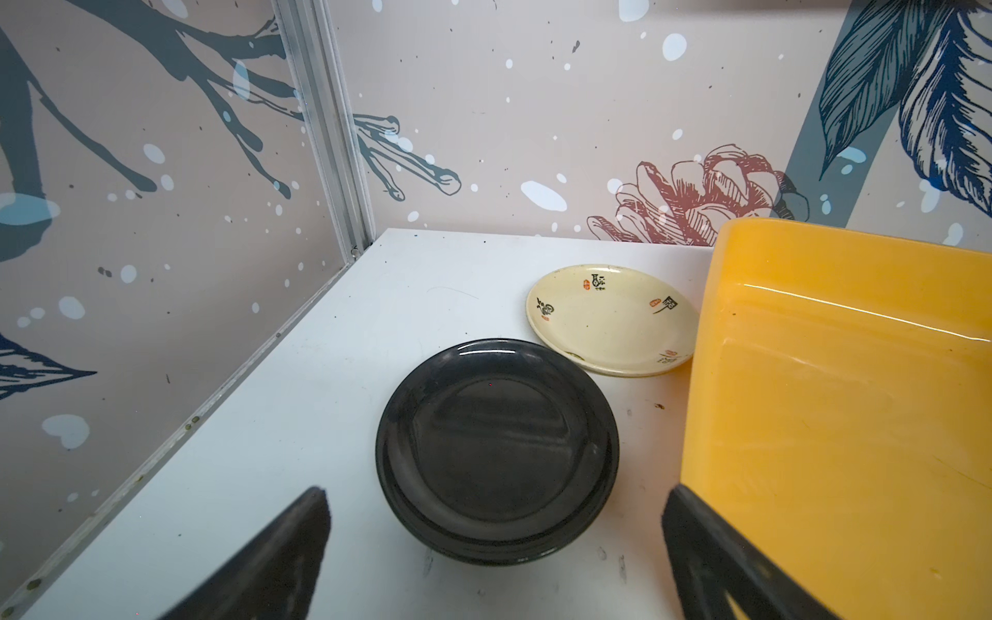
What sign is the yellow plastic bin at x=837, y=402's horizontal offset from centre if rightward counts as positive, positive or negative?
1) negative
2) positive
2)
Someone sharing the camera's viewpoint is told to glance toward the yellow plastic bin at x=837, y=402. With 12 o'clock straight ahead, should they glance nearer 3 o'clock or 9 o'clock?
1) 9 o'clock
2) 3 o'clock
2)
